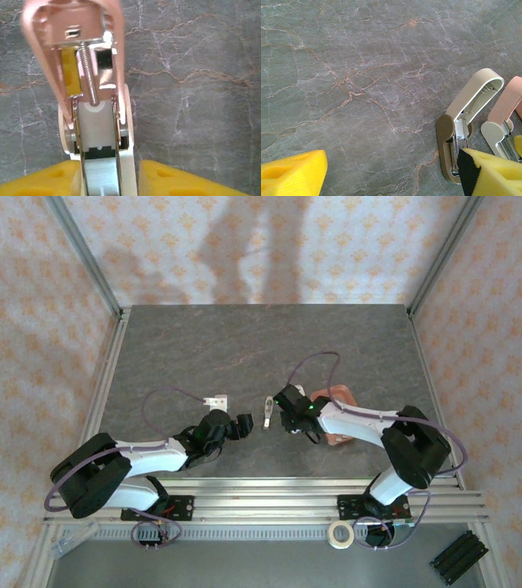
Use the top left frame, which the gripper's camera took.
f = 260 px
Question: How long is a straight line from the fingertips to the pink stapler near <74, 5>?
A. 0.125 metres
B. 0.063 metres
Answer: B. 0.063 metres

